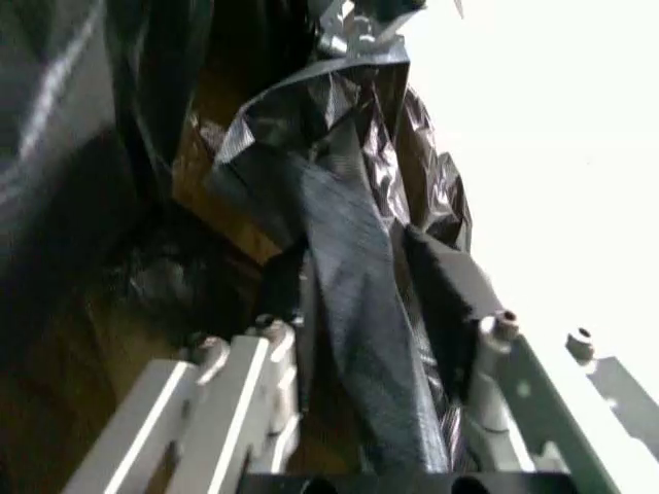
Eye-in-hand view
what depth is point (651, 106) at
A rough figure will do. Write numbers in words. Fifty-six centimetres.
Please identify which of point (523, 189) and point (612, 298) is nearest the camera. Point (612, 298).
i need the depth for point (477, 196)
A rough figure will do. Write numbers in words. Fifty-six centimetres.
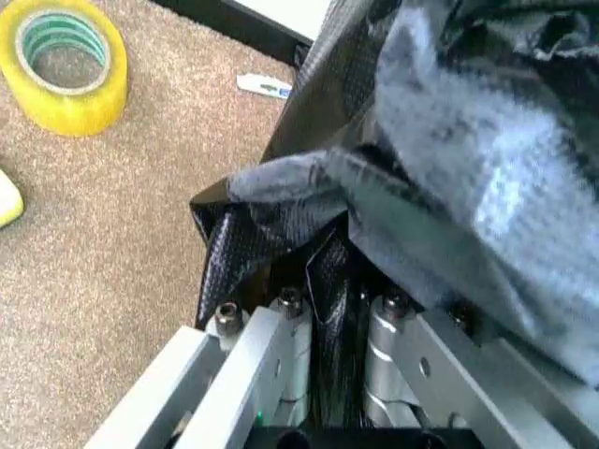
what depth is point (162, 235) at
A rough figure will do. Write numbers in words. Thirty-eight centimetres.
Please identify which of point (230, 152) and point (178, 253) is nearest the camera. Point (178, 253).
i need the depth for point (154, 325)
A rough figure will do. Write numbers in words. Thirty-five centimetres.
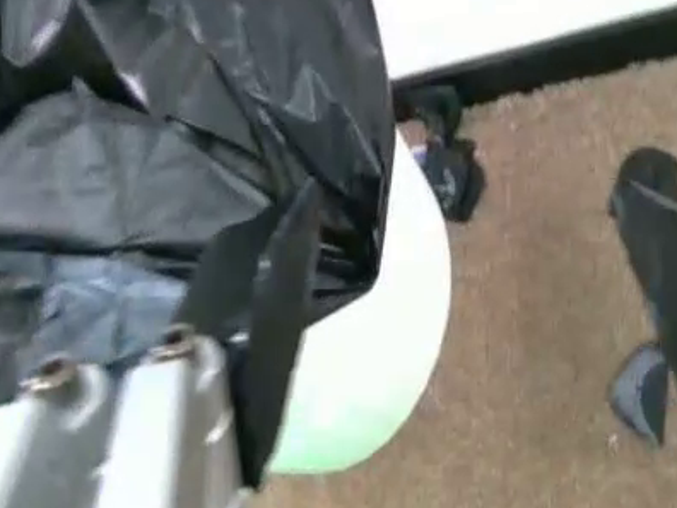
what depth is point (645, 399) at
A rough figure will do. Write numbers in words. Forty-five centimetres.
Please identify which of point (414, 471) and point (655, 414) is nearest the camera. Point (655, 414).
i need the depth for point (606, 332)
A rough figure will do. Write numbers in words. Forty-nine centimetres.
